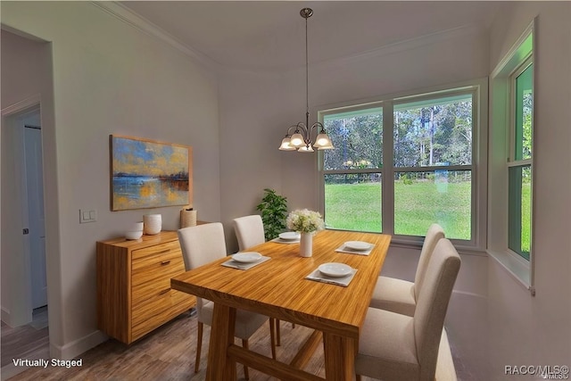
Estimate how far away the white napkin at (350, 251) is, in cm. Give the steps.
Edges: (335, 250), (372, 249)
True size ~ 30.3 cm
Apparent size = sqrt((372 - 335)**2 + (250 - 249)**2) = 37 px
Focal length ~ 240 px
Depth = focal length * true size / apparent size = 240 * 30.3 / 37 = 196.5 cm
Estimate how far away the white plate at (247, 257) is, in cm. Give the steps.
Edges: (231, 257), (262, 257)
True size ~ 21.6 cm
Apparent size = 262 - 231 = 31 px
Depth = focal length * true size / apparent size = 240 * 21.6 / 31 = 167.2 cm
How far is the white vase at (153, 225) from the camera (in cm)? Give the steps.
Edges: (152, 214), (152, 235)
True size ~ 21.1 cm
Apparent size = 235 - 214 = 21 px
Depth = focal length * true size / apparent size = 240 * 21.1 / 21 = 241.1 cm
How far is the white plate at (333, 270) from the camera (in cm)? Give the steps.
Edges: (317, 270), (353, 270)
True size ~ 20.8 cm
Apparent size = 353 - 317 = 36 px
Depth = focal length * true size / apparent size = 240 * 20.8 / 36 = 138.7 cm
